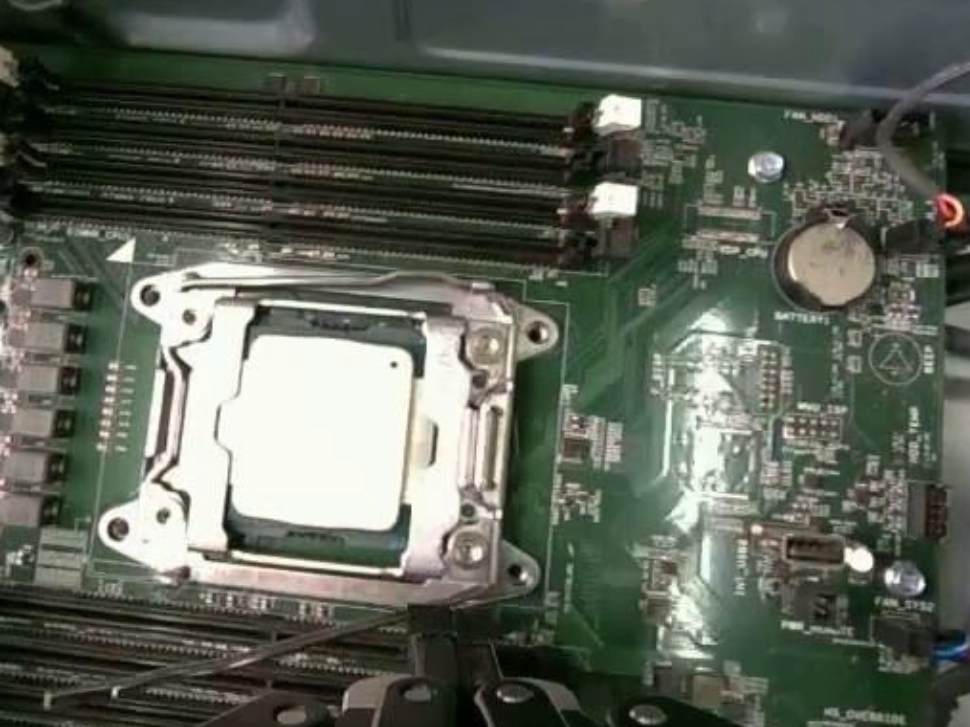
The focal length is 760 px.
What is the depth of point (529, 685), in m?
0.115
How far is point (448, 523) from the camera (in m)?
0.169
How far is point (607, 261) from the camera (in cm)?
18.3
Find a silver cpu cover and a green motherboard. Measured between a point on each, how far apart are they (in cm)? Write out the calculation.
Silver cpu cover: at (330, 412), depth ≈ 17.3 cm
Green motherboard: at (726, 446), depth ≈ 17.7 cm
Difference in the image plane ≈ 9.3 cm
Depth difference = 17.7 - 17.3 = 0.4 cm
Straight-line distance = √(difference in the image plane² + depth difference²) = √(9.3² + 0.4²) = 9.3 cm
